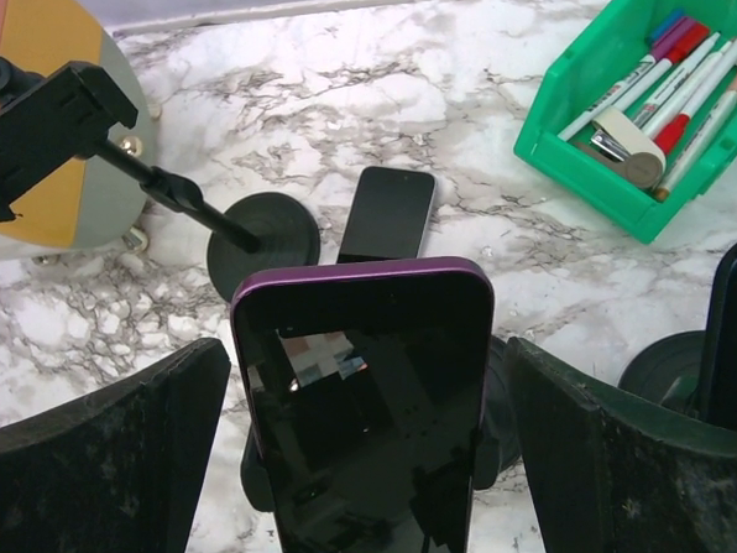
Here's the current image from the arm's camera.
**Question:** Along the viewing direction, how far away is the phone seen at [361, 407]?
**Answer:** 0.142 metres

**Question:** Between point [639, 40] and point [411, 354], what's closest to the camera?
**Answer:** point [411, 354]

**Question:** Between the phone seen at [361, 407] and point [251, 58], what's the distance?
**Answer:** 0.478 metres

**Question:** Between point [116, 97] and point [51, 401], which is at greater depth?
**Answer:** point [51, 401]

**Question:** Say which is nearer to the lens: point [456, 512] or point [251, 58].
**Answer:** point [456, 512]

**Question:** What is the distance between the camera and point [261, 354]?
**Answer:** 0.131 metres

